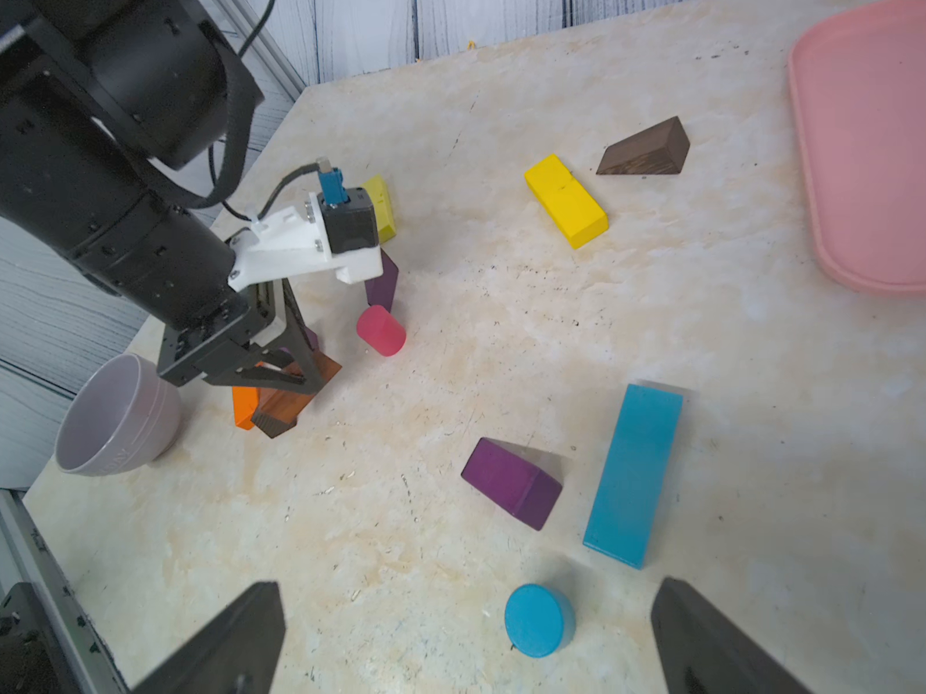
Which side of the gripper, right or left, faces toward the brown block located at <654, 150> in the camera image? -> Right.
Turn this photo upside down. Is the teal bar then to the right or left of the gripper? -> Left.
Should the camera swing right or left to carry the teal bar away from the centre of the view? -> Left.
